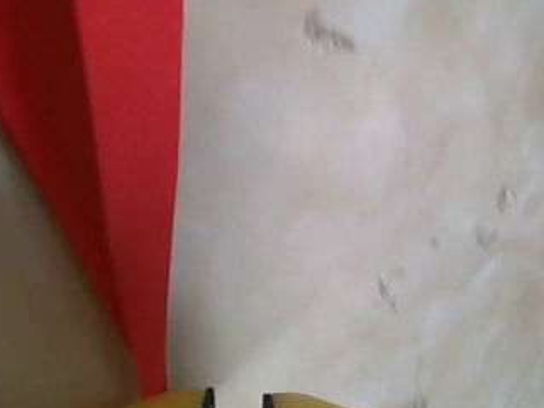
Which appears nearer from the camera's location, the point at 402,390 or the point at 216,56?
the point at 216,56

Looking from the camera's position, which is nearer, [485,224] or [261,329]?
[261,329]

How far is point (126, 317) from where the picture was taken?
0.084 meters

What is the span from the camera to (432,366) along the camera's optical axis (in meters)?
0.156

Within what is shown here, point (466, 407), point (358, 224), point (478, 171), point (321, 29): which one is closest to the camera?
point (321, 29)

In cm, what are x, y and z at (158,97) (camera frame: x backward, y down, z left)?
(-7.8, -1.3, 1.4)

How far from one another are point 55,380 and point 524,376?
0.533 ft

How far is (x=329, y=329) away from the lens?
12.1 cm

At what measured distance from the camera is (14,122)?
0.220 ft

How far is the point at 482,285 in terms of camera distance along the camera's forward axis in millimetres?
164

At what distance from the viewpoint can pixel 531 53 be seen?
152 millimetres

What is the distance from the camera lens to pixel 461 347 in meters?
0.166

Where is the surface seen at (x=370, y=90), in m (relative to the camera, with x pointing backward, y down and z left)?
(-0.112, -0.019, -0.016)

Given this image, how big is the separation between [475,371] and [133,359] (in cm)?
11.4

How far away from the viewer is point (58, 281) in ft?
0.254

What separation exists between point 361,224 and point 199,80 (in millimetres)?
48

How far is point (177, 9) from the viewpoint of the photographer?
0.077 metres

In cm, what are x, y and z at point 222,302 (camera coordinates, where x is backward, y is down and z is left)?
(-9.9, 1.4, 0.7)

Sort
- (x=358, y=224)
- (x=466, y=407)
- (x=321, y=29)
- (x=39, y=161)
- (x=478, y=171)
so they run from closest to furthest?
(x=39, y=161)
(x=321, y=29)
(x=358, y=224)
(x=478, y=171)
(x=466, y=407)

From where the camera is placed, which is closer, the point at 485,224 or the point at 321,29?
the point at 321,29

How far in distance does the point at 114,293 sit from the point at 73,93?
1.01 inches

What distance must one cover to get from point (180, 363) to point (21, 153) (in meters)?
0.041

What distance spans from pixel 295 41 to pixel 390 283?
57 millimetres
